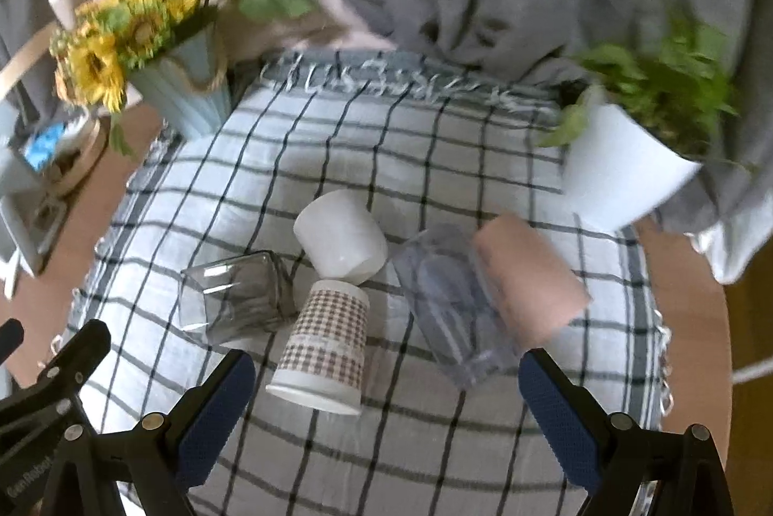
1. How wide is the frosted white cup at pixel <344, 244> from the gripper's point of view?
Looks like 6 cm.
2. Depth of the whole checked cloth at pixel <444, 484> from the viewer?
About 22 cm.
